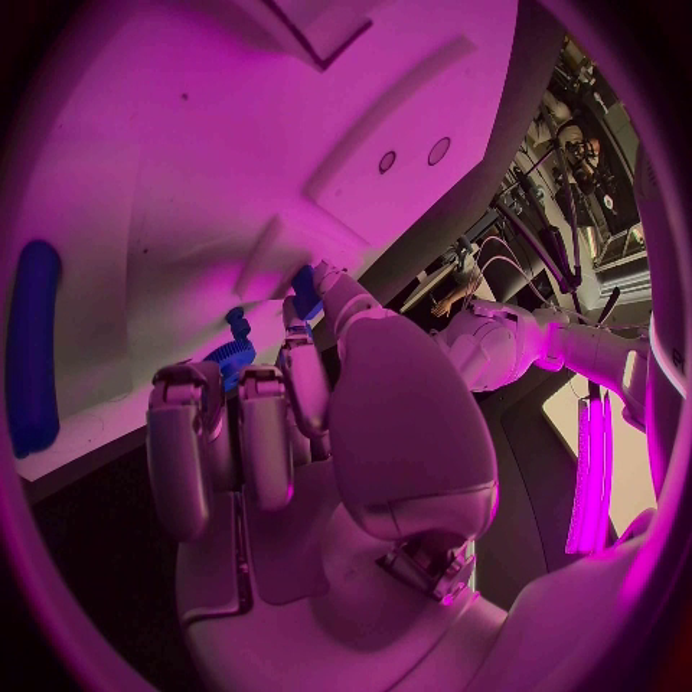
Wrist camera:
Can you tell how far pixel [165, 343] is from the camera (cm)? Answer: I'd say 9.0 centimeters.
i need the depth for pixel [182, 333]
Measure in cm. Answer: Estimated at 9.8 centimeters.
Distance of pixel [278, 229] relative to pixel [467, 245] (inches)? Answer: 52.5 inches
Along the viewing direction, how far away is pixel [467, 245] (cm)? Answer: It's roughly 101.8 centimeters from the lens.
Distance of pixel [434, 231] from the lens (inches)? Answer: I'd say 11.3 inches.
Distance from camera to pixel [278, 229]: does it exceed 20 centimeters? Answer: No.
